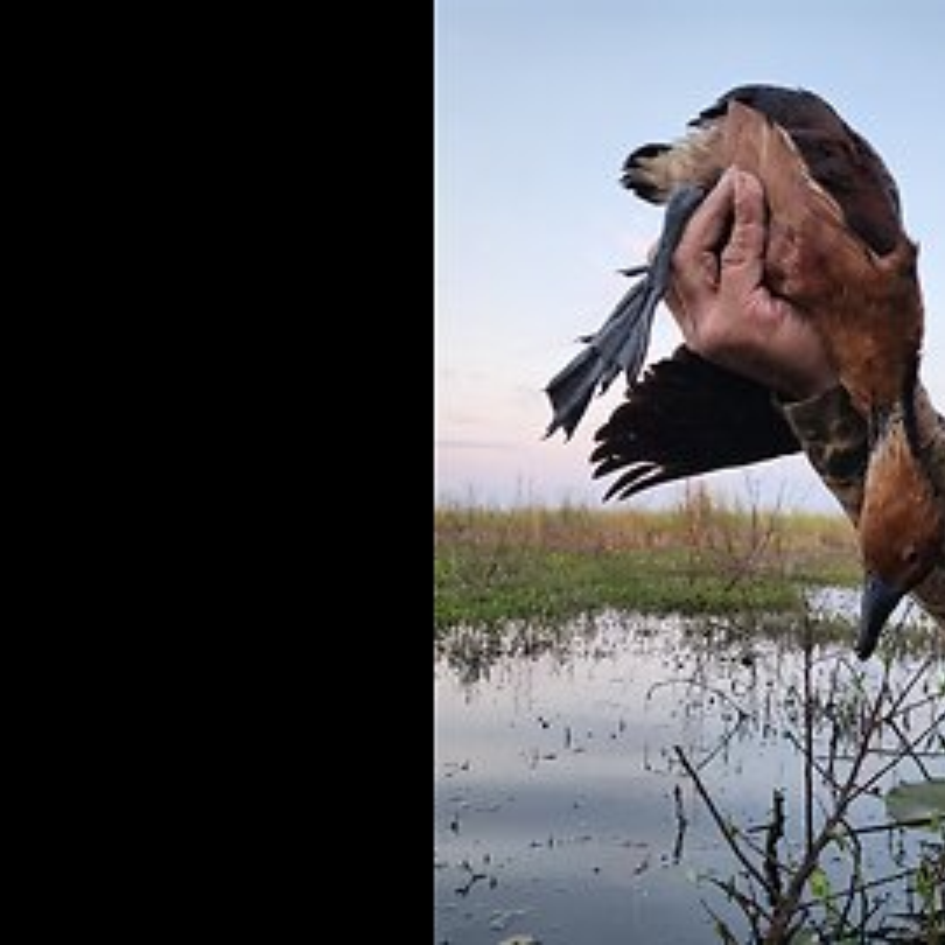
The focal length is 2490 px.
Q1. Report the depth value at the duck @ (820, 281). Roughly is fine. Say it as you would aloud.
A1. One hundred thirty-one centimetres.

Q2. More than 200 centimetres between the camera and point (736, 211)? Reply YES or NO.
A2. NO.

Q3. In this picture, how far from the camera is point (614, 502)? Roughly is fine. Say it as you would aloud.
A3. One hundred thirty centimetres.

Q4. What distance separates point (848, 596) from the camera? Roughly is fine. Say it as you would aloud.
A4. One hundred thirty-one centimetres.

